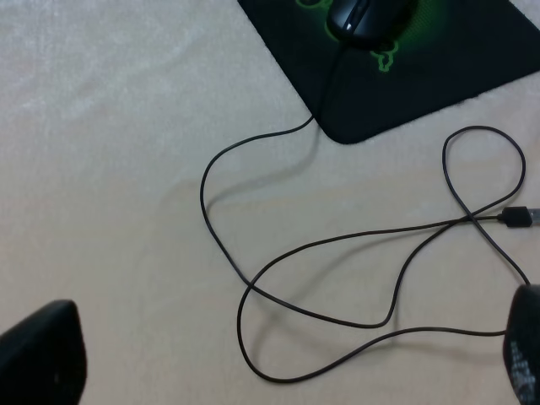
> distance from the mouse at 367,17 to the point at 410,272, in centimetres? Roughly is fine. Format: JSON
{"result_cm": 24}
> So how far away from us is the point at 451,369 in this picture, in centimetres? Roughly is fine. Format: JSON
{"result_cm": 33}
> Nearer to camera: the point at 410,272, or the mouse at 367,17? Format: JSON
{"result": "point at 410,272"}
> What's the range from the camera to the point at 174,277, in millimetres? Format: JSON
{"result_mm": 355}
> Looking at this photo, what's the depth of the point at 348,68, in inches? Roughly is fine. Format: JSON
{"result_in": 18}
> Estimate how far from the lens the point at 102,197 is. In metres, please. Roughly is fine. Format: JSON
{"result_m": 0.39}
